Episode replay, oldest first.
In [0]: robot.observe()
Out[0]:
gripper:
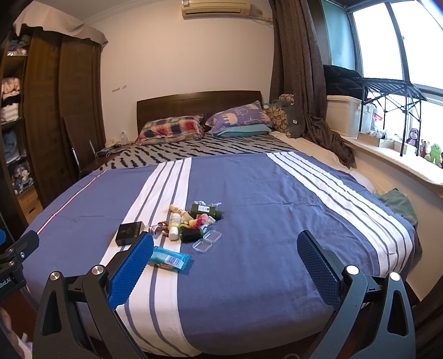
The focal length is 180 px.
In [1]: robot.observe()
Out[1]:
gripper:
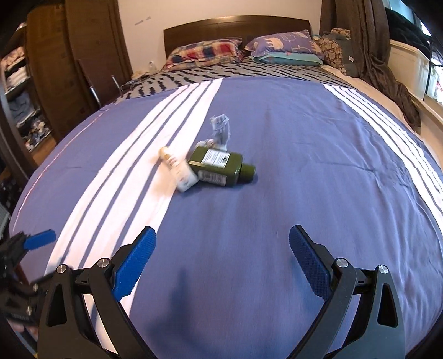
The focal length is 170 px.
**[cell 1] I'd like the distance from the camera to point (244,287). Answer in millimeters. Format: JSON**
{"value_mm": 123}

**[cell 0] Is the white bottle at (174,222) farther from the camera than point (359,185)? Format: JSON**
{"value": false}

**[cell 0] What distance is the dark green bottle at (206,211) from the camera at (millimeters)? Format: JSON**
{"value_mm": 459}

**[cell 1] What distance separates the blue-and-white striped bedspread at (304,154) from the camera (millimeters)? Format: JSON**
{"value_mm": 238}

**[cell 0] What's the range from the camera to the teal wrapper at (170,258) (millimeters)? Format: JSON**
{"value_mm": 307}

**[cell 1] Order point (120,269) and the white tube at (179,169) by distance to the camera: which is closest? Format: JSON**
{"value": "point (120,269)"}

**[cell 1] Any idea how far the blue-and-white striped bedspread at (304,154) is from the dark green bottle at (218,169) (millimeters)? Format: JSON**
{"value_mm": 140}

